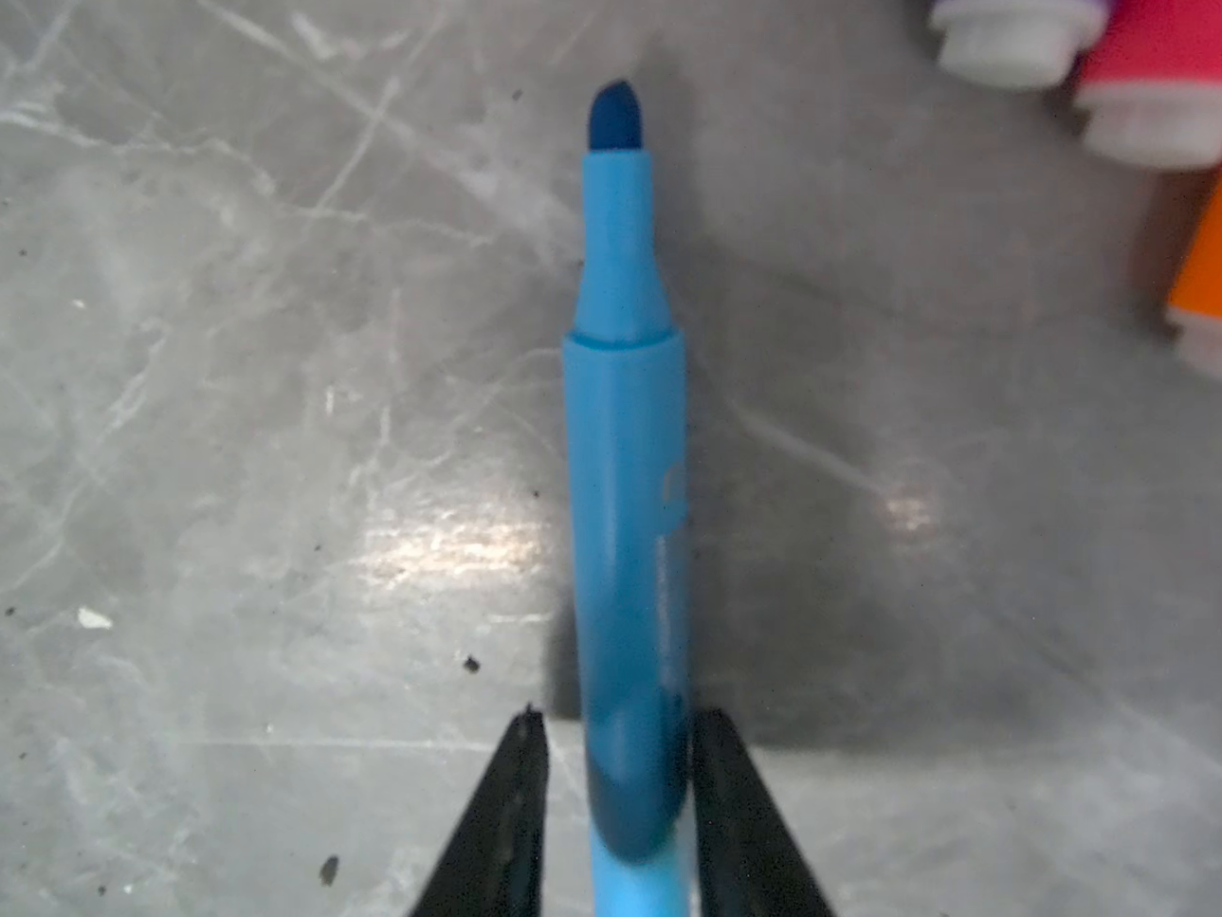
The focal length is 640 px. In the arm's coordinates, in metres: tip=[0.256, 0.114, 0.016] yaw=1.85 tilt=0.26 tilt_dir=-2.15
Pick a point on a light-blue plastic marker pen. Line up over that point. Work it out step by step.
Light-blue plastic marker pen: pixel (628, 472)
Going straight down, the gripper lands at: (606, 744)
Gap right in the picture: about 0.004 m
Gap up in the picture: about 0.044 m
Picture right, in the arm's axes = (cos(yaw), sin(yaw)) = (cos(1.85), sin(1.85)) = (-0.276, 0.961)
Picture up, in the arm's axes = (-sin(yaw), cos(yaw)) = (-0.961, -0.276)
Move = gap right * picture right + gap up * picture up = 0.004 * (-0.276, 0.961) + 0.044 * (-0.961, -0.276) = (-0.043, -0.008) m
Goal = tip + move = (0.256, 0.114) + (-0.043, -0.008) = (0.213, 0.106) m
Distance to move = sqrt((-0.043)^2 + (-0.008)^2) = 0.044 m
Lined up before moving (within 0.02 m)? 0.044 >= 0.02, so no
